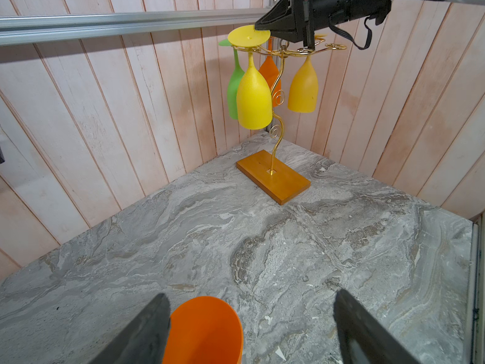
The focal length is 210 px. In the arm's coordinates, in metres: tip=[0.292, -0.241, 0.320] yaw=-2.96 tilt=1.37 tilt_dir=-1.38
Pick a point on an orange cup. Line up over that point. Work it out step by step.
Orange cup: pixel (206, 328)
Going straight down, the gripper lands: below the picture
Error right in the picture ≈ -0.055 m
Error up in the picture ≈ 0.055 m
Picture right, in the arm's axes = (cos(yaw), sin(yaw)) = (cos(-2.96), sin(-2.96)) = (-0.984, -0.181)
Picture up, in the arm's axes = (-sin(yaw), cos(yaw)) = (0.181, -0.984)
Move = error right × picture right + error up × picture up = -0.055 × (-0.984, -0.181) + 0.055 × (0.181, -0.984) = (0.064, -0.044) m
New position = tip + move = (0.292, -0.241) + (0.064, -0.044) = (0.356, -0.285) m
Length of the move = √(0.064² + (-0.044)²) = 0.078 m
Lined up before the move (within 0.02 m)? 0.078 ≥ 0.02, so no
